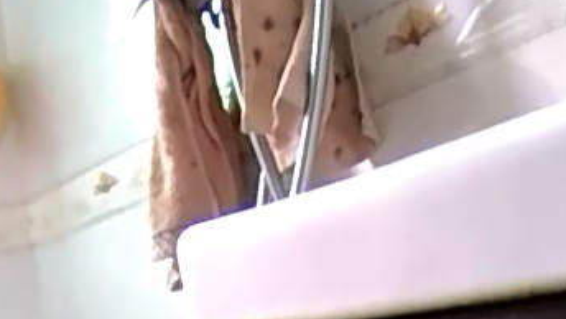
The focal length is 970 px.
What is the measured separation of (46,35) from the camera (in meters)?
1.43

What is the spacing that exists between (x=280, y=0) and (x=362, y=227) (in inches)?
21.02

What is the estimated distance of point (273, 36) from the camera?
791 millimetres

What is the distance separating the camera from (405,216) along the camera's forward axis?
25.1cm

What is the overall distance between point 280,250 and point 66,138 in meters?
1.20

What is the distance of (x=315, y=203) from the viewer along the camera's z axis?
28.5cm

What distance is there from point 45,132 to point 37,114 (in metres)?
0.03

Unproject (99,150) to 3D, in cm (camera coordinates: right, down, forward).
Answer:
(-27.2, -1.3, 144.3)

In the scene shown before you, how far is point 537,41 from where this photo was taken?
0.72 metres

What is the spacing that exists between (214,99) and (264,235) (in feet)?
2.16

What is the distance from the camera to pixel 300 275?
0.934 feet

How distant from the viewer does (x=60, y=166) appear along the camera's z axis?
144.0 cm

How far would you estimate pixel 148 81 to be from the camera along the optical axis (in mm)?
1418

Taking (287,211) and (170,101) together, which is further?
(170,101)

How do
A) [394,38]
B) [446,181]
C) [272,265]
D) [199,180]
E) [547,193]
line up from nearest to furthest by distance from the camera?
[547,193]
[446,181]
[272,265]
[394,38]
[199,180]

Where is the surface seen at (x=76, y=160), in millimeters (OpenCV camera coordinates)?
(-305, 1, 1440)

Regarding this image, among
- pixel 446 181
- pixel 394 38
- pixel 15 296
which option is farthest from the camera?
pixel 15 296

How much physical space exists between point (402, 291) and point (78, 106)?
48.56 inches

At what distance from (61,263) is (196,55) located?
1.922 feet

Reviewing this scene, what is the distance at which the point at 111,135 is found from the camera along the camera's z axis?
1.44 metres

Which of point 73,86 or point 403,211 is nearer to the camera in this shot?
point 403,211

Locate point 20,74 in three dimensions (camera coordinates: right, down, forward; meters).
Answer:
(-0.384, -0.124, 1.430)

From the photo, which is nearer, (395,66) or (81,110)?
(395,66)
